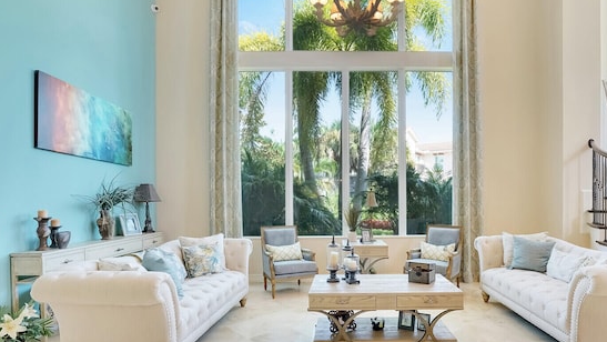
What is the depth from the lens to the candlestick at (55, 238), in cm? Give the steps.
Edge pixels: (55, 226), (54, 248)
Actual size across the line of sight: about 21.4 cm
Size in the image = sqrt((55 - 54)^2 + (248 - 226)^2) = 22 px
Focal length: about 400 px
Distance from the camera = focal length * actual size / size in the image = 400 * 21.4 / 22 = 389.1 cm
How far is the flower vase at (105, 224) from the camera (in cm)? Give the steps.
Edge pixels: (103, 209), (107, 239)
Actual size across the line of sight: about 35.5 cm
Size in the image = sqrt((107 - 103)^2 + (239 - 209)^2) = 30 px
Distance from the camera = focal length * actual size / size in the image = 400 * 35.5 / 30 = 473.3 cm
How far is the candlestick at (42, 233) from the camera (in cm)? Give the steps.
Edge pixels: (43, 217), (43, 250)
Actual size across the line of sight: about 31.1 cm
Size in the image = 250 - 217 = 33 px
Distance from the camera = focal length * actual size / size in the image = 400 * 31.1 / 33 = 377.0 cm
